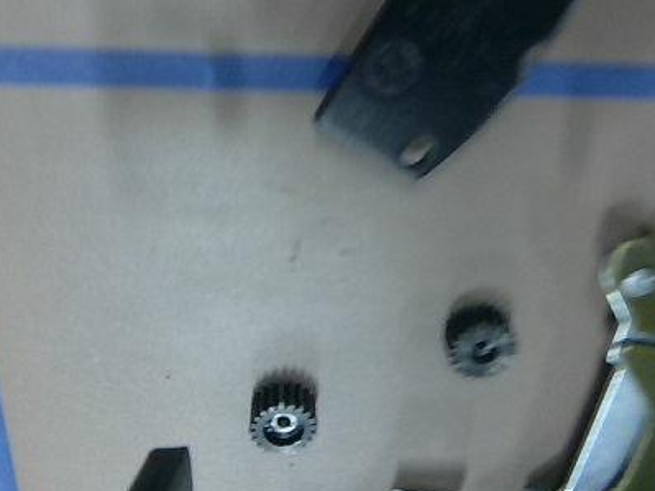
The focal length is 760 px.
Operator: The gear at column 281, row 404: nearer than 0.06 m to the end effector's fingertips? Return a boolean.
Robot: False
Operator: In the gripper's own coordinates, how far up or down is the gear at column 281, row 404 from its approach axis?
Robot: 0.020 m down
